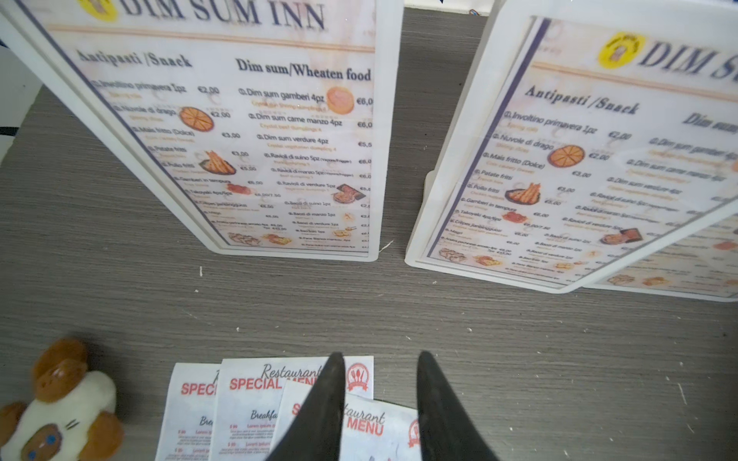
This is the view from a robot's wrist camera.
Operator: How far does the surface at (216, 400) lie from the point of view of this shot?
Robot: About 0.224 metres.
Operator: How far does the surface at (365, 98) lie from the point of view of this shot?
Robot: About 0.124 metres.
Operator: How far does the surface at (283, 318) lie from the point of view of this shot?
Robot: About 0.246 metres.
